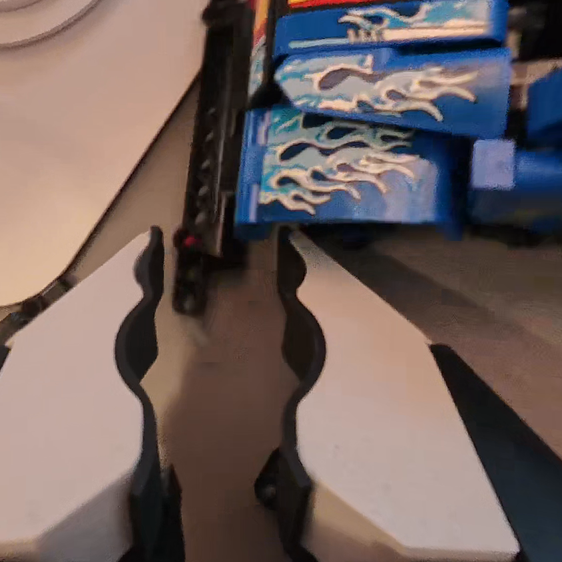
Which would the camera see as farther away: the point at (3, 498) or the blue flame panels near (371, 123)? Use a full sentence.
Between the point at (3, 498) and the blue flame panels near (371, 123), the greater distance from the camera belongs to the blue flame panels near (371, 123).
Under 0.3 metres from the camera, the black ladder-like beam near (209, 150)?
Yes
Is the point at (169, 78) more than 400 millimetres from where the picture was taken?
No
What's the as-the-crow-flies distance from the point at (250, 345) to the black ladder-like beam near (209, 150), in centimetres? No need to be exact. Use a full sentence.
A straight line from the point at (250, 345) to the black ladder-like beam near (209, 150) would be 6 centimetres long.
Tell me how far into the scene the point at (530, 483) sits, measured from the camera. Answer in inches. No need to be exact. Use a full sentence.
Looking through the camera, the point at (530, 483) is about 3 inches away.
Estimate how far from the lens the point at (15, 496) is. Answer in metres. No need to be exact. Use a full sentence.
The distance from the camera to the point at (15, 496) is 0.06 metres.
